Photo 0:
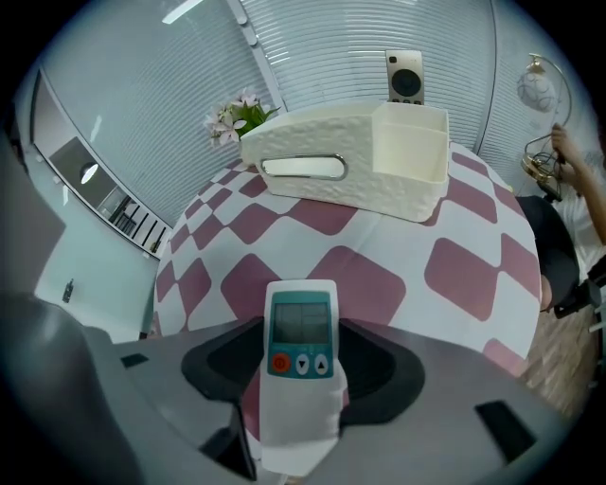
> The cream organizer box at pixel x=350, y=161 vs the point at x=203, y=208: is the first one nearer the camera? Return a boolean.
true
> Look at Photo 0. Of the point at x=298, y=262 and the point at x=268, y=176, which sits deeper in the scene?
point at x=268, y=176
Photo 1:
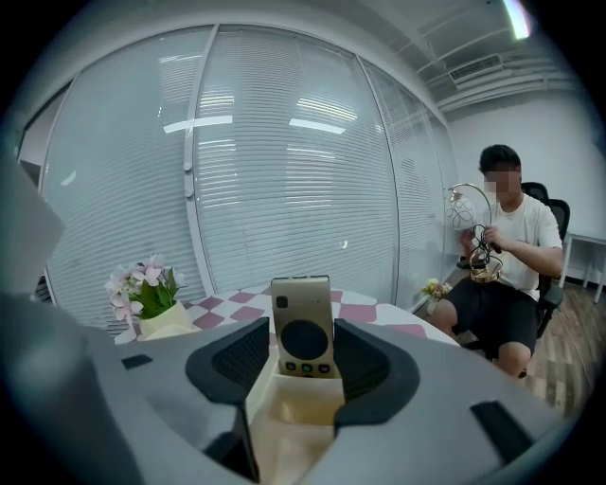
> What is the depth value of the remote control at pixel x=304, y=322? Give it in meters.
0.100
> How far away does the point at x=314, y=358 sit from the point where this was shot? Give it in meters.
0.099
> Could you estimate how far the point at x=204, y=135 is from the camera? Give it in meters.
0.392
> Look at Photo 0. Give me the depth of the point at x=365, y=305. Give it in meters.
0.110
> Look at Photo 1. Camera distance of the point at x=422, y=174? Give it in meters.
0.927
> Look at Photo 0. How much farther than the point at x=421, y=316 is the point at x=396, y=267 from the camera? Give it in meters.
0.028
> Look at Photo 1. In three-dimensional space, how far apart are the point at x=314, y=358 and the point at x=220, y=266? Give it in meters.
0.500
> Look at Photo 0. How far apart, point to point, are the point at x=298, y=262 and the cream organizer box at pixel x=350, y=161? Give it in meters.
0.114
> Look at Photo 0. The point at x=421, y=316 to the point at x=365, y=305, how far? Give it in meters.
0.048
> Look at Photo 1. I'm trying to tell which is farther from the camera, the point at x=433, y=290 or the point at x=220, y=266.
point at x=433, y=290
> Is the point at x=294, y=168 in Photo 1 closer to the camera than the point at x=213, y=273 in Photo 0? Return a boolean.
false
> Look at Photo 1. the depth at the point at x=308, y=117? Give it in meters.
0.533
